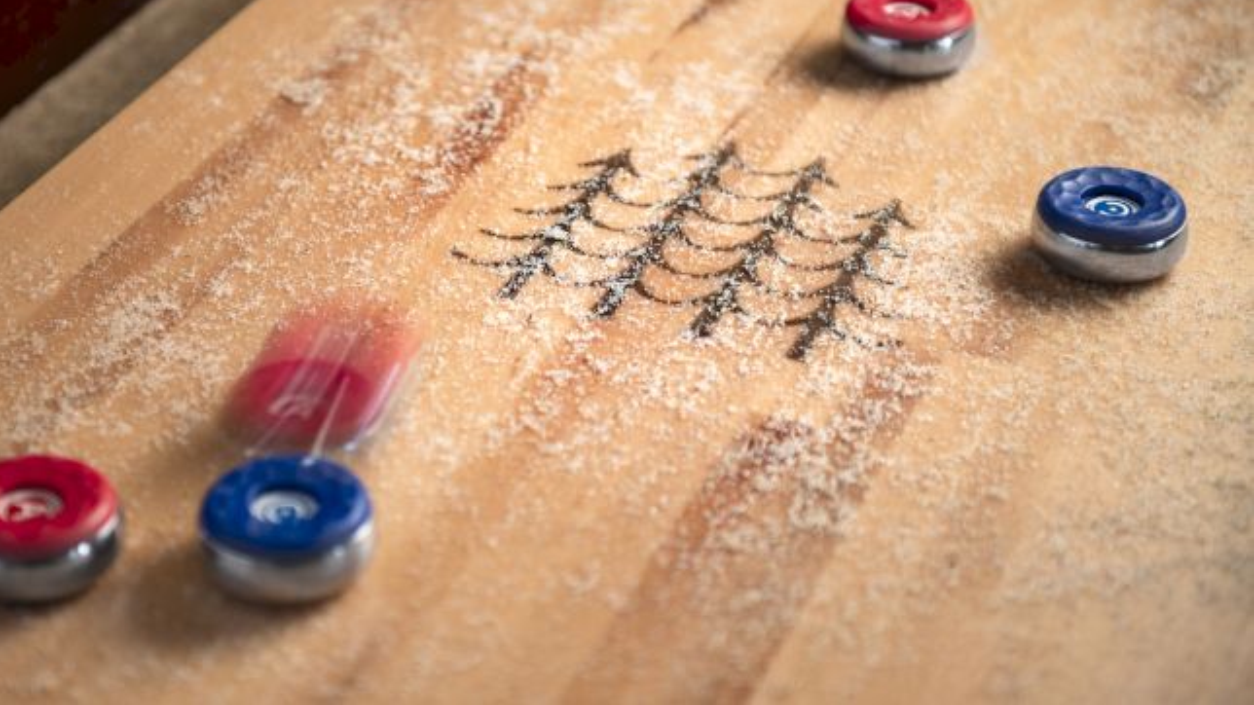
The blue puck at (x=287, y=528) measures 5.7 cm across.
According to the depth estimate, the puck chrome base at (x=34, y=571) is 94.2 cm from the camera.
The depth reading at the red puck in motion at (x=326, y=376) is 104.3 cm.
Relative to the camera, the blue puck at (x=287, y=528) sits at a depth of 94.5 cm.
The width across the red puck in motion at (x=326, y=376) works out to 5.2 cm.
